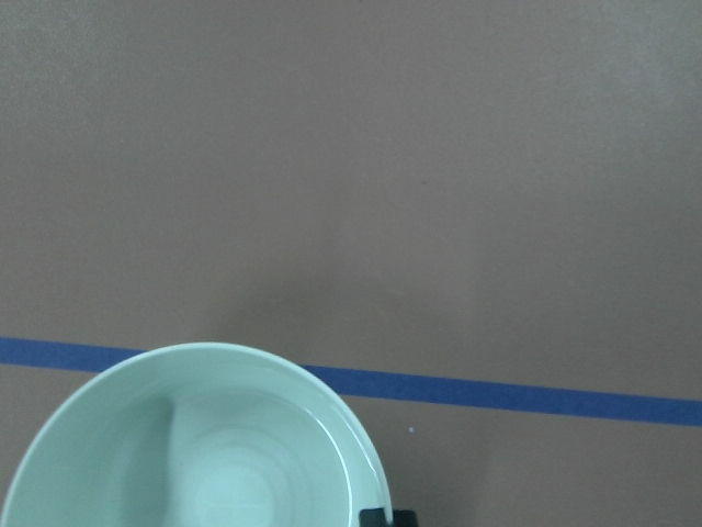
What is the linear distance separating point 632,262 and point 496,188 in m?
0.063

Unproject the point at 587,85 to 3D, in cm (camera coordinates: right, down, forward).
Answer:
(10.0, -7.7, 21.6)

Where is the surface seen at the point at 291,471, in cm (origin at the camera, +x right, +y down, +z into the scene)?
(-2.3, 7.8, 19.4)

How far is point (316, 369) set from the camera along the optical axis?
0.201m

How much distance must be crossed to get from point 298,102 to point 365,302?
0.087 metres

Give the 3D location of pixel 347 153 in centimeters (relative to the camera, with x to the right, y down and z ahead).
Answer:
(-0.2, -4.7, 21.0)

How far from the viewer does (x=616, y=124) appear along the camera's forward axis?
0.215m

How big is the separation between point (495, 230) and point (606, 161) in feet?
0.183

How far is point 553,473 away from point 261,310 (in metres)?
0.131

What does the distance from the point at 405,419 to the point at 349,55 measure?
5.94 inches

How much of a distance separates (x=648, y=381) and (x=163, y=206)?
0.207 meters

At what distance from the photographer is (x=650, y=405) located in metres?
0.203

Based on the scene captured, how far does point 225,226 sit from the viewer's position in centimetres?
20.5

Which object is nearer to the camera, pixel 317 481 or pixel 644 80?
pixel 317 481

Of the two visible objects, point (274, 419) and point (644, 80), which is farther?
point (644, 80)

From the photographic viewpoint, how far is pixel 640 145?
0.703 ft

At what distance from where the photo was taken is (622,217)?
211mm

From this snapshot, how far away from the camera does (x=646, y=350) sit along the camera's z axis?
20.6 cm

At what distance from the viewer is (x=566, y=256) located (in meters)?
0.208

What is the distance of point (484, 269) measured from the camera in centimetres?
20.7
